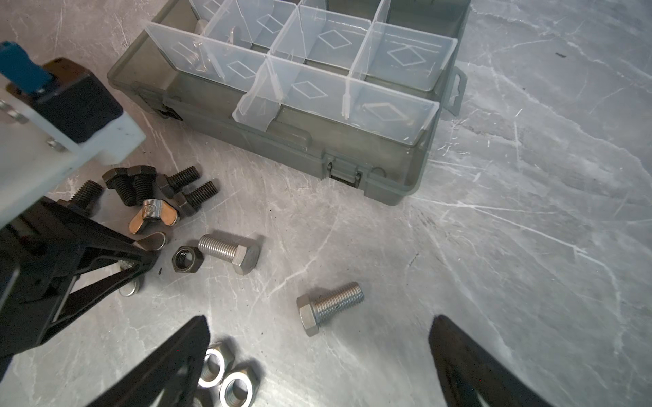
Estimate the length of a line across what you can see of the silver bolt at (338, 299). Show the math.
Physical size ≈ 4.9 cm
Edge pixels: (300, 319), (361, 288)
Size in the image = √((361 - 300)² + (319 - 288)²) = 68 px
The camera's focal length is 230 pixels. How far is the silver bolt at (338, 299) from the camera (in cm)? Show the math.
Distance = focal length × physical size / size in the image = 230 × 4.9 / 68 = 16.6 cm
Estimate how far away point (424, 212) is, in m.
0.202
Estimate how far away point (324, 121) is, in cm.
23.8
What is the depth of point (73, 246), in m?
0.128
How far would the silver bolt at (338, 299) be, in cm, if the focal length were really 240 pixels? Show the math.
Distance = focal length × physical size / size in the image = 240 × 4.9 / 68 = 17.3 cm
